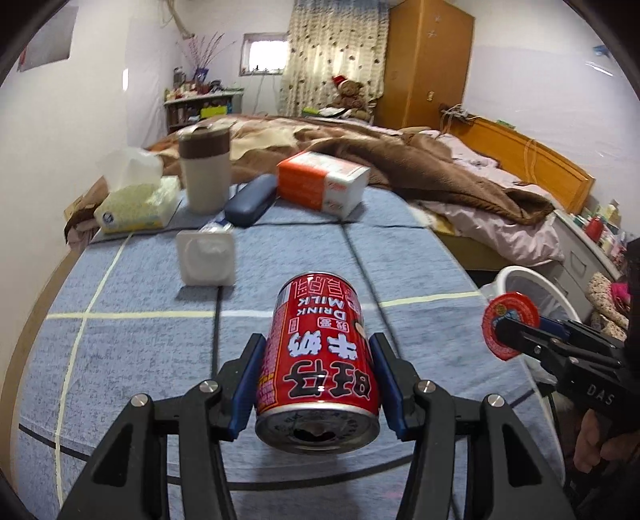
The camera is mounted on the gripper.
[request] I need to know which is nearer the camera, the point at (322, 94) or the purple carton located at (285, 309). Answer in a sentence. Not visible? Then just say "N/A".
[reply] N/A
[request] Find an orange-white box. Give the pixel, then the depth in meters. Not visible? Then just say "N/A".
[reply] (324, 184), 0.350 metres
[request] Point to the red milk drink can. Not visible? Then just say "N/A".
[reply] (318, 360)
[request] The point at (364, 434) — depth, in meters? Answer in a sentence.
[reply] The camera is 0.080 metres from the point at (364, 434).
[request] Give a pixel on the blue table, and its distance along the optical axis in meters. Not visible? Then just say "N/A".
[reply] (140, 344), 0.180 metres
